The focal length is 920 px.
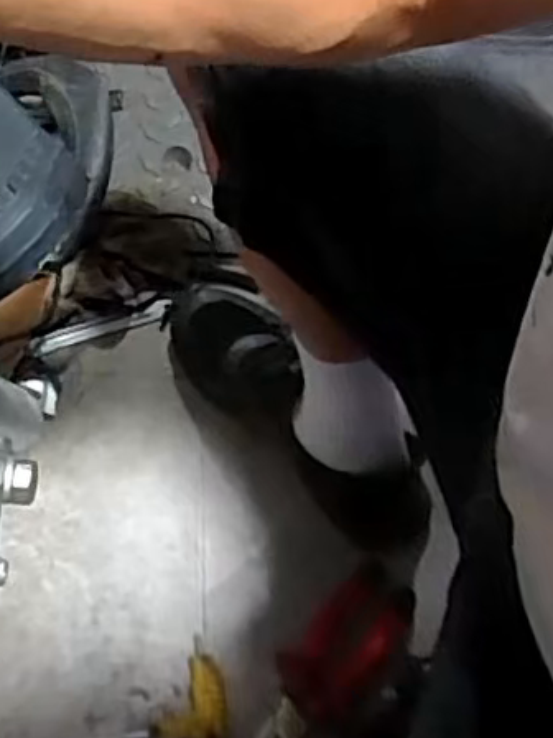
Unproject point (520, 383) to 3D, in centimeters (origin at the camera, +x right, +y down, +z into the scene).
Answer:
(10.6, 0.3, 44.3)

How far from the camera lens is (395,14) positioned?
13.59 inches

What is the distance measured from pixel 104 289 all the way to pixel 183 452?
0.18 m

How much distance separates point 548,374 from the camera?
0.41 m

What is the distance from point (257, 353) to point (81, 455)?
0.19 metres

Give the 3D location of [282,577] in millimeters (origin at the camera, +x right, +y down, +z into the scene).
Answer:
(-1, 169, 847)

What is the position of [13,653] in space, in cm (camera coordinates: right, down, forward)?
(-21.8, 22.6, 79.6)

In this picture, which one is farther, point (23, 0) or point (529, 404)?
point (529, 404)

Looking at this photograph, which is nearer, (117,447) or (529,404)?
(529,404)

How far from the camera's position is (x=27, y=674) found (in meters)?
0.79

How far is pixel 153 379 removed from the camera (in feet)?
3.03

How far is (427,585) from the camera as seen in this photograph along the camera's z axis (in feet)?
2.73

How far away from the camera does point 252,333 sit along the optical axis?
889 millimetres

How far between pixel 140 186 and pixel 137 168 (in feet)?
0.07

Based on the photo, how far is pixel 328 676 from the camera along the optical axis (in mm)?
826

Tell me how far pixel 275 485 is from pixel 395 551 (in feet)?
0.37

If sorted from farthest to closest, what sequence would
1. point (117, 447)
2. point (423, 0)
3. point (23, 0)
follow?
point (117, 447), point (423, 0), point (23, 0)

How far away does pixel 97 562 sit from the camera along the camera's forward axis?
83.5 cm

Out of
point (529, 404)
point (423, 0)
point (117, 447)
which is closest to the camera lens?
point (423, 0)

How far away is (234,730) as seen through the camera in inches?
31.33

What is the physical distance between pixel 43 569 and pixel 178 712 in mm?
156

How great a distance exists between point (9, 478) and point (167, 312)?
51.1 cm
